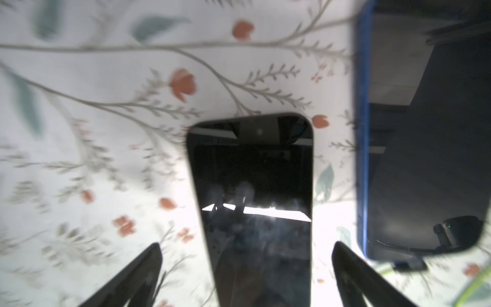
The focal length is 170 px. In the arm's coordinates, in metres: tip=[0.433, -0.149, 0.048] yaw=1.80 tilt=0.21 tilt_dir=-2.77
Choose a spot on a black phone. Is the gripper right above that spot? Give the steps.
Black phone: pixel (252, 199)
Where the gripper would land: (246, 222)
Offset right in the image: about 0.005 m
Offset up in the image: about 0.016 m
Image right, in the arm's axes = (cos(yaw), sin(yaw)) = (cos(1.80), sin(1.80)) = (-0.227, 0.974)
Image up, in the arm's axes = (-sin(yaw), cos(yaw)) = (-0.974, -0.227)
Move = offset right * image right + offset up * image up = 0.005 * (-0.227, 0.974) + 0.016 * (-0.974, -0.227) = (-0.017, 0.001) m
Target = tip + move = (0.433, -0.149) + (-0.017, 0.001) = (0.416, -0.148) m
Length of the move = sqrt((-0.017)^2 + 0.001^2) = 0.017 m
Lined up (within 0.02 m)? 0.017 < 0.02, so yes
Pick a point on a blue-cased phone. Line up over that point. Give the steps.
Blue-cased phone: pixel (425, 159)
Where the gripper would land: (246, 222)
Offset right in the image: about 0.099 m
Offset up in the image: about 0.046 m
Image right, in the arm's axes = (cos(yaw), sin(yaw)) = (cos(1.80), sin(1.80)) = (-0.227, 0.974)
Image up, in the arm's axes = (-sin(yaw), cos(yaw)) = (-0.974, -0.227)
Move = offset right * image right + offset up * image up = 0.099 * (-0.227, 0.974) + 0.046 * (-0.974, -0.227) = (-0.067, 0.086) m
Target = tip + move = (0.433, -0.149) + (-0.067, 0.086) = (0.366, -0.063) m
Length of the move = sqrt((-0.067)^2 + 0.086^2) = 0.109 m
Lined up before the move (within 0.02 m)? 0.109 >= 0.02, so no
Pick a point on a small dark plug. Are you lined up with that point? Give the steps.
Small dark plug: pixel (406, 265)
Where the gripper would land: (246, 222)
Offset right in the image: about 0.111 m
Offset up in the image: about -0.028 m
Image right, in the arm's axes = (cos(yaw), sin(yaw)) = (cos(1.80), sin(1.80)) = (-0.227, 0.974)
Image up, in the arm's axes = (-sin(yaw), cos(yaw)) = (-0.974, -0.227)
Move = offset right * image right + offset up * image up = 0.111 * (-0.227, 0.974) + (-0.028) * (-0.974, -0.227) = (0.002, 0.114) m
Target = tip + move = (0.433, -0.149) + (0.002, 0.114) = (0.435, -0.035) m
Length of the move = sqrt(0.002^2 + 0.114^2) = 0.114 m
Lined up (within 0.02 m)? 0.114 >= 0.02, so no
